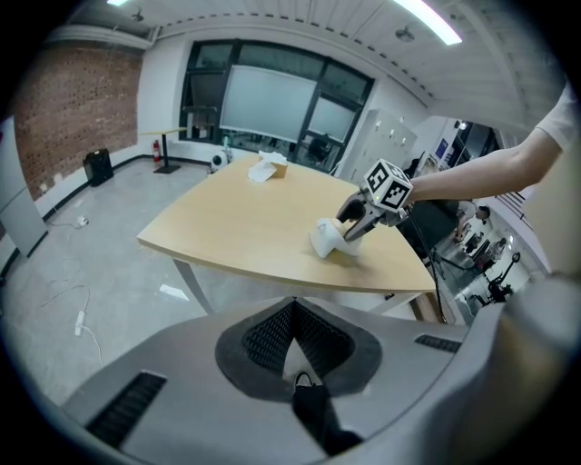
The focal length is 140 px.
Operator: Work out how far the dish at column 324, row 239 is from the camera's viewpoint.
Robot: 328mm
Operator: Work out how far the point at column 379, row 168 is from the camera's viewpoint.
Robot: 239mm
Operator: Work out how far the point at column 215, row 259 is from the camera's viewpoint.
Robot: 247mm
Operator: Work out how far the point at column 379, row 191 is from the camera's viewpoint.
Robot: 238mm
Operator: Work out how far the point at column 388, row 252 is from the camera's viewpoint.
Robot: 454mm
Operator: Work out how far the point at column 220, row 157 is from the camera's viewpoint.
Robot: 2002mm
